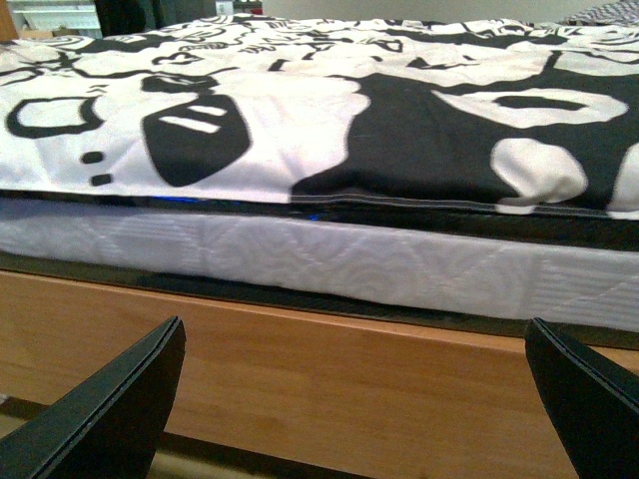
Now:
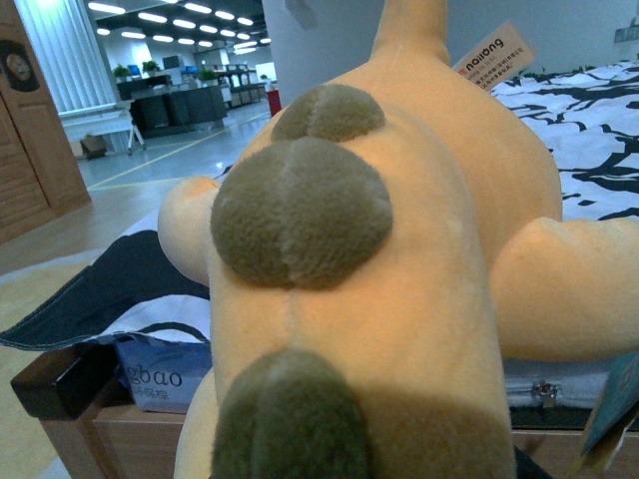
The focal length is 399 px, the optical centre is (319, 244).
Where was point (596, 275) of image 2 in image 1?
out of view
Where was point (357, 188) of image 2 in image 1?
moved
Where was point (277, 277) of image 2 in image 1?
moved
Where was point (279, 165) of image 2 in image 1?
moved
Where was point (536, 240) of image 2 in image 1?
out of view
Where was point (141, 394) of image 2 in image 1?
hidden
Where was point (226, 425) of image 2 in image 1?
on the gripper
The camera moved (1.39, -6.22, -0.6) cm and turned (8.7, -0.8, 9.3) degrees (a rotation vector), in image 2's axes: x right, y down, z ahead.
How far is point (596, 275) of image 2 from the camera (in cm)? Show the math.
In image 1: out of view, so can't triangulate
Estimated depth ≈ 10.2 cm
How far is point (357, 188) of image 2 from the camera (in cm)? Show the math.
In image 1: it moved, so can't triangulate
Estimated depth ≈ 7.0 cm
